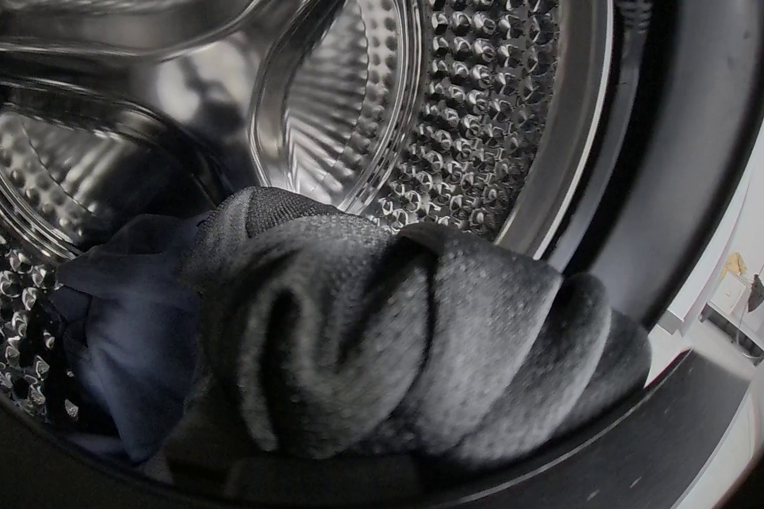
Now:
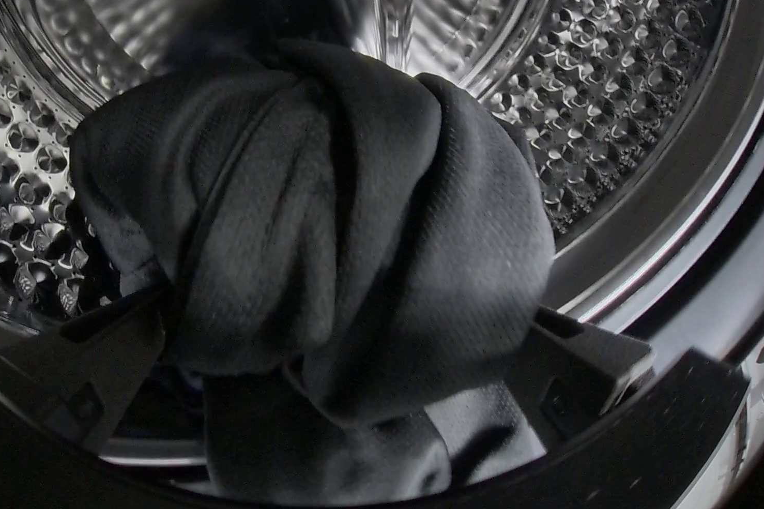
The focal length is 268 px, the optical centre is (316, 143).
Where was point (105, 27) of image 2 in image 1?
[49, 175]
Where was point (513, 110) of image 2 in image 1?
[390, 211]
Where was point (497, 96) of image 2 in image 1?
[377, 201]
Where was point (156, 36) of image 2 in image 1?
[88, 182]
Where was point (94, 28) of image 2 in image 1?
[41, 175]
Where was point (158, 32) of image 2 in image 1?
[90, 179]
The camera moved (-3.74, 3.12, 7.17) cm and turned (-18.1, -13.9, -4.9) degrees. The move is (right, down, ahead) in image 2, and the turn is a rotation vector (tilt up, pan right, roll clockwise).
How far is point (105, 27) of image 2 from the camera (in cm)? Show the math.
In image 1: (49, 175)
Lens distortion: too large to triangulate
Depth ~ 16.3 cm
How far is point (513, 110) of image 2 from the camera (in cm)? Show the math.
In image 1: (390, 211)
Lens distortion: too large to triangulate
Depth ~ 24.6 cm
